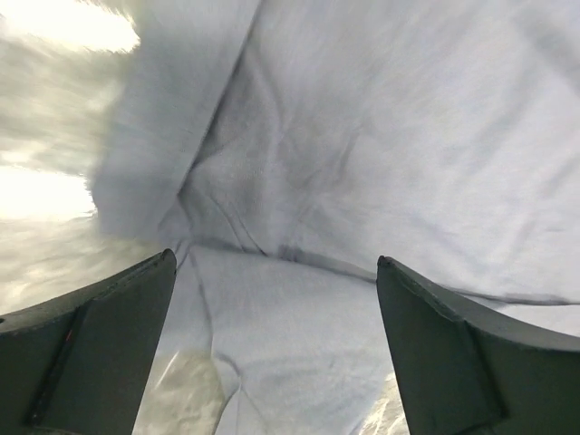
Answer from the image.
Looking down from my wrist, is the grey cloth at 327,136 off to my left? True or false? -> False
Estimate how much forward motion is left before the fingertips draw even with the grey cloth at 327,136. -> About 9.0 cm
